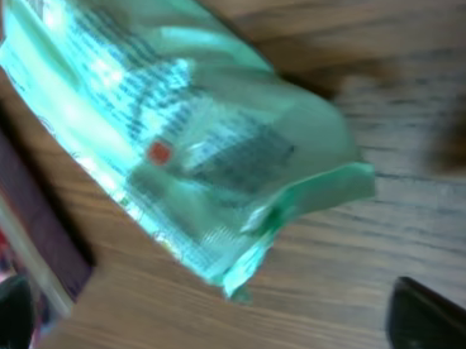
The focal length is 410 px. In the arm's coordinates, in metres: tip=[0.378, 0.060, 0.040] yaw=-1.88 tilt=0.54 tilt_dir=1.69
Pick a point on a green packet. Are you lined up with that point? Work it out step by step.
Green packet: at (219, 151)
Going straight down, the gripper lands at: (233, 258)
Gap right in the image ≈ -0.009 m
Gap up in the image ≈ 0.024 m
Image right, in the arm's axes = (cos(yaw), sin(yaw)) = (cos(-1.88), sin(-1.88)) = (-0.304, -0.953)
Image up, in the arm's axes = (-sin(yaw), cos(yaw)) = (0.953, -0.304)
Move = gap right * image right + gap up * image up = -0.009 * (-0.304, -0.953) + 0.024 * (0.953, -0.304) = (0.026, 0.001) m
Target = tip + move = (0.378, 0.060) + (0.026, 0.001) = (0.404, 0.061) m
Distance to move = sqrt(0.026^2 + 0.001^2) = 0.026 m
Lined up (within 0.02 m)? 0.026 >= 0.02, so no
